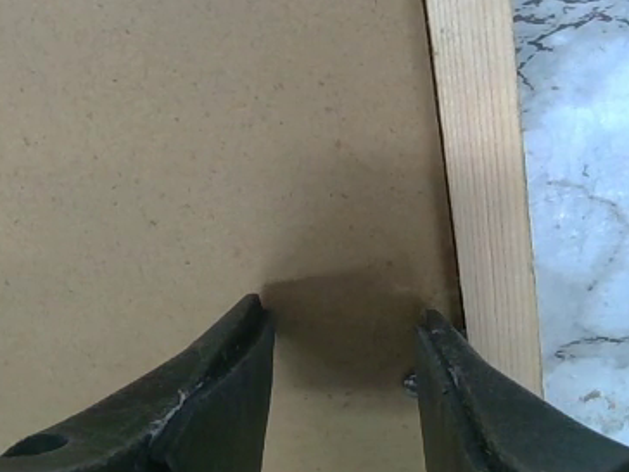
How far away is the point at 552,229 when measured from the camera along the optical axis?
0.148m

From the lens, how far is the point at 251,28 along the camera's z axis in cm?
13.6

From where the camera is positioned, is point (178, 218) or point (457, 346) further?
point (178, 218)

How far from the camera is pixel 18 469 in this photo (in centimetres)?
6.7

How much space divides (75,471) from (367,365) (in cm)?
10.1

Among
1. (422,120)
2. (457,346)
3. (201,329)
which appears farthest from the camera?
(201,329)

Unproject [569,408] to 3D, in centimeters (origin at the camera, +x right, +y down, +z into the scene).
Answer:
(6.3, 4.3, 16.3)

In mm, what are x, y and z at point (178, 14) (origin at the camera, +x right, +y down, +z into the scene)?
(-27, -44, 137)

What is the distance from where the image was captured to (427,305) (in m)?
0.151

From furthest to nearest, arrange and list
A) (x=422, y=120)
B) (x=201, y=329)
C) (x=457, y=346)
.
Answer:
(x=201, y=329) > (x=422, y=120) > (x=457, y=346)

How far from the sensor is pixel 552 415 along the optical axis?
0.277 ft

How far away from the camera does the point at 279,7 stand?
0.133 m

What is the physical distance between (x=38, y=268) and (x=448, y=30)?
10.9 centimetres

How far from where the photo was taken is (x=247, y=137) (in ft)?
0.473

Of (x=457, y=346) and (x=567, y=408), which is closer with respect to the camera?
(x=457, y=346)

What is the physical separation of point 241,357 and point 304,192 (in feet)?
0.137

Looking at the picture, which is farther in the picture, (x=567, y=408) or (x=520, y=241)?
(x=567, y=408)

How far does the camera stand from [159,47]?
141mm

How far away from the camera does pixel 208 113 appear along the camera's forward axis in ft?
0.471

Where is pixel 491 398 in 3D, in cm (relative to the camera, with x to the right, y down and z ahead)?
(2.4, 2.2, 9.1)

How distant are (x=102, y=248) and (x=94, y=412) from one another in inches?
2.83

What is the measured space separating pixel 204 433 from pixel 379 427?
0.078 meters

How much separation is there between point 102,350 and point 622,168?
0.421 feet
